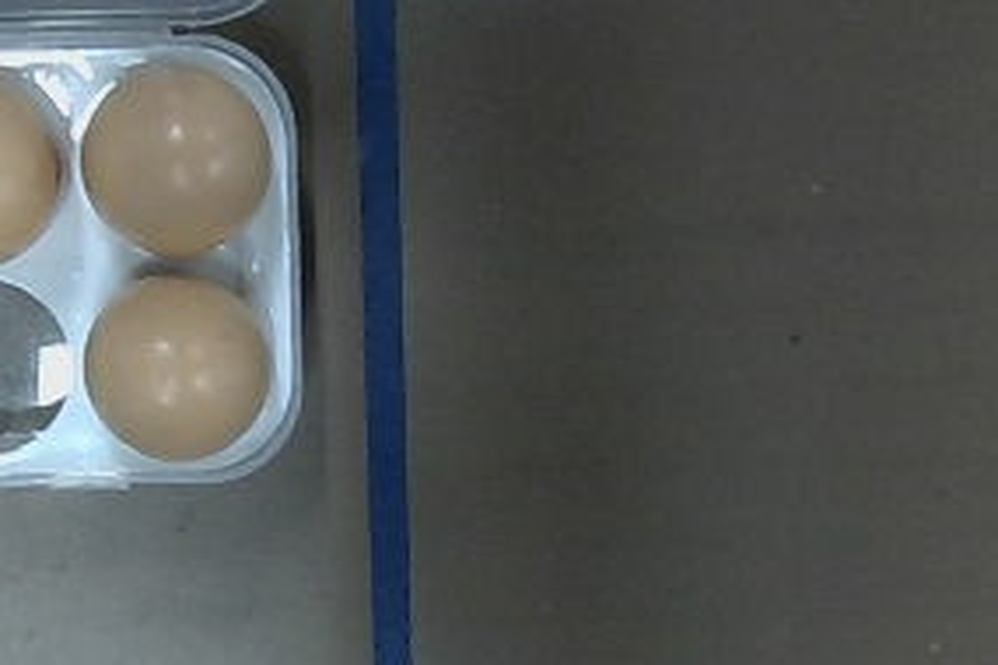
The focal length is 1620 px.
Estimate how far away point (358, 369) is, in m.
0.407
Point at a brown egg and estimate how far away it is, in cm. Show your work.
Pixel: (176, 348)
Opposite edges: (114, 301), (243, 430)
Size in the image = √((243 − 114)² + (430 − 301)²) = 182 px
Physical size ≈ 4.0 cm
Depth = focal length × physical size / size in the image = 1620 × 4.0 / 182 = 35.6 cm
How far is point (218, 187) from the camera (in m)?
0.342
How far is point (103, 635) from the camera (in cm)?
41.7
